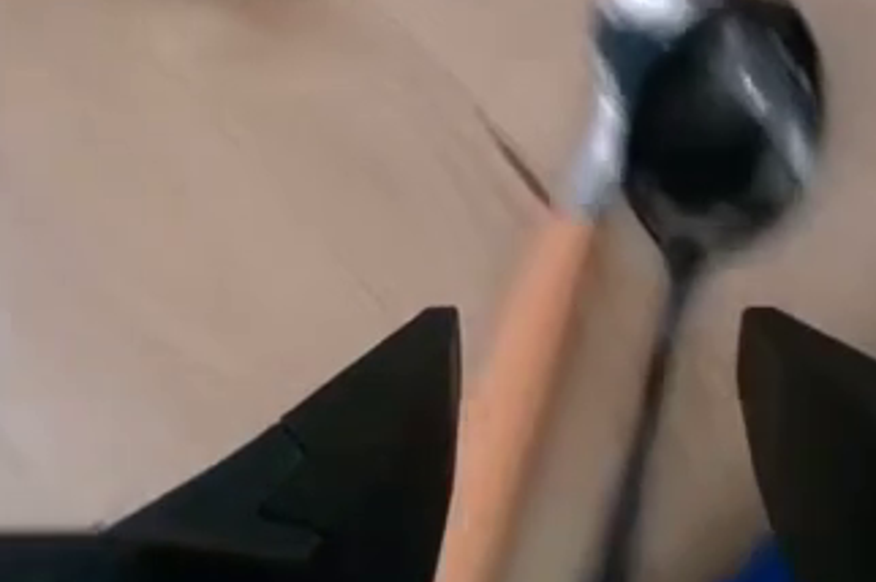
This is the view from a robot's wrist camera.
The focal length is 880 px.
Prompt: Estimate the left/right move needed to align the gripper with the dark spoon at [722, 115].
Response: 1.1 inches right

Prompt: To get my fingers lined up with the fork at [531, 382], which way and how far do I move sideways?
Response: 0.4 inches left

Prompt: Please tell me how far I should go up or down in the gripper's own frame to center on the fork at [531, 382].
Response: 1.9 inches down

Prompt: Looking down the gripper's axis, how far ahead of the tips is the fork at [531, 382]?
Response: about 2.6 inches

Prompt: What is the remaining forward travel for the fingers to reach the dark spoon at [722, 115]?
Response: about 2.8 inches

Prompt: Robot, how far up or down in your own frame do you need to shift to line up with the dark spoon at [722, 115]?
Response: 0.3 inches up

